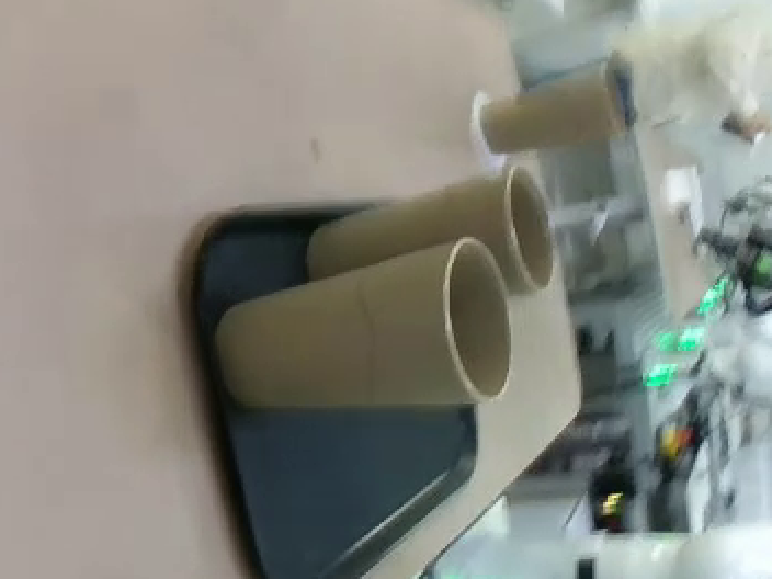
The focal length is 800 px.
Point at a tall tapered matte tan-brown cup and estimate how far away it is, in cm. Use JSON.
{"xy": [406, 332], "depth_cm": 38.4}
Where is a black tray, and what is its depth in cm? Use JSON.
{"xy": [327, 485], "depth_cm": 54.2}
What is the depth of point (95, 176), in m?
0.398
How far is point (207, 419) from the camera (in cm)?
45.4
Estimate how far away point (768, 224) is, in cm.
107.0
